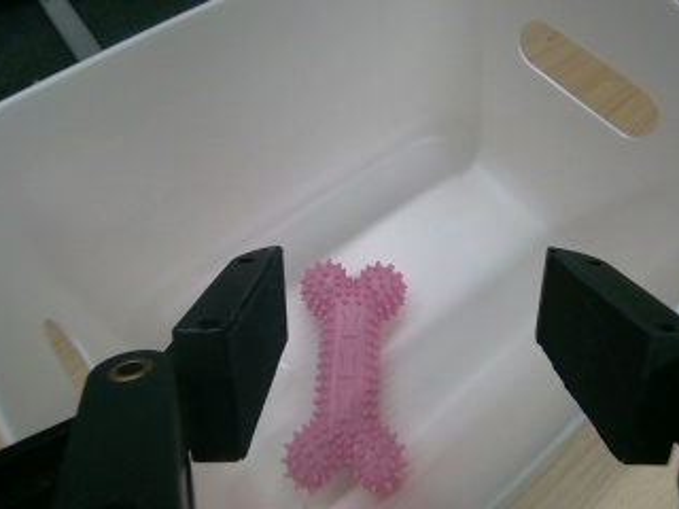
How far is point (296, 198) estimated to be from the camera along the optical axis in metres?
0.289

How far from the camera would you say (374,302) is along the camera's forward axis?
0.244 metres

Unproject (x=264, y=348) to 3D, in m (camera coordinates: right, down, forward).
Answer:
(-0.014, 0.018, 0.088)

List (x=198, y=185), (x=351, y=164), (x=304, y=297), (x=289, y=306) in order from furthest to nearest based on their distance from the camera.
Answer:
(x=351, y=164) > (x=289, y=306) > (x=304, y=297) > (x=198, y=185)

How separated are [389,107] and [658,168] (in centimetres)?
15.0

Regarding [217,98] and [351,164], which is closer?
[217,98]

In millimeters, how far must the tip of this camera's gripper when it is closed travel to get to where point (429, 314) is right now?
163

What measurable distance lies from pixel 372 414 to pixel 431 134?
188 millimetres

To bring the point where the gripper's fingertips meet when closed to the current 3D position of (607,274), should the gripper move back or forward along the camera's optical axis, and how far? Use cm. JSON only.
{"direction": "back", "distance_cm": 2.9}

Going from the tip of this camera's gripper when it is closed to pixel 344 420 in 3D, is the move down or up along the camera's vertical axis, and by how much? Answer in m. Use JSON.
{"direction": "down", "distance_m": 0.071}

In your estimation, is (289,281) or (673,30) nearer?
(673,30)

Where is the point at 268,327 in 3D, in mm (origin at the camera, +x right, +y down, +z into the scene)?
(-14, 14, 91)

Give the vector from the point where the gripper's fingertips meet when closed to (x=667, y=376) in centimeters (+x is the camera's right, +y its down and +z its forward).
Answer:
(3.2, 1.1, -4.7)

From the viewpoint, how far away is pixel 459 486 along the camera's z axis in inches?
9.17

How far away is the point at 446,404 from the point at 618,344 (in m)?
0.189

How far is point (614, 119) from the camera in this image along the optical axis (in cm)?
33.9

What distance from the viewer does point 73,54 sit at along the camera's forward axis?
130.1 cm

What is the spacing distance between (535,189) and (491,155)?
37mm

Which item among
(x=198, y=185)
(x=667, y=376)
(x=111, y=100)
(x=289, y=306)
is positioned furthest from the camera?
(x=289, y=306)

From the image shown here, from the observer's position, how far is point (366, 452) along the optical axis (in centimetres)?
21.0

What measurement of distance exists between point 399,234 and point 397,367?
0.274 feet

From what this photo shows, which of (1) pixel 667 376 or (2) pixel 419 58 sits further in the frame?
(2) pixel 419 58

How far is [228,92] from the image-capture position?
20.8 centimetres

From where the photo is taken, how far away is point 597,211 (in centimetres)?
25.2

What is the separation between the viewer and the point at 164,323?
0.262m

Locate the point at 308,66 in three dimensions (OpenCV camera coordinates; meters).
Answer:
(-0.015, -0.092, 0.227)

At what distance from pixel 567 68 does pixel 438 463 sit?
321 millimetres
